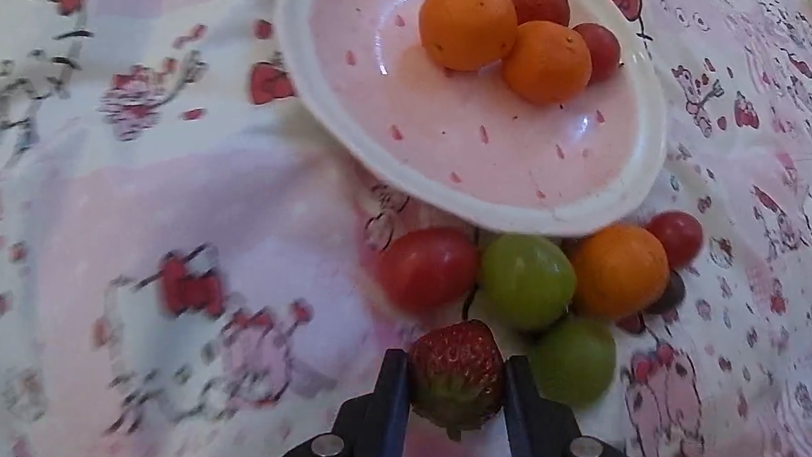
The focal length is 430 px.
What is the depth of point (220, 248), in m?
0.12
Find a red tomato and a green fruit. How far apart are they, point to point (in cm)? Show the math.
Red tomato: pixel (426, 268), depth ≈ 13.2 cm
Green fruit: pixel (526, 278), depth ≈ 13.0 cm
Gap across the image ≈ 3.1 cm
Depth gap = 13.2 − 13.0 = 0.2 cm
Straight-line distance = √(gap across the image² + depth gap²) = √(3.1² + 0.2²) = 3.1 cm
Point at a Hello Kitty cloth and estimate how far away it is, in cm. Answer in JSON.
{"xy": [139, 249], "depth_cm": 10.5}
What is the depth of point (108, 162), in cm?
10.5
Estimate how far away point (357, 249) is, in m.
0.14
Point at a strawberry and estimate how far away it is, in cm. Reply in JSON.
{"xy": [453, 362], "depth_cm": 11.4}
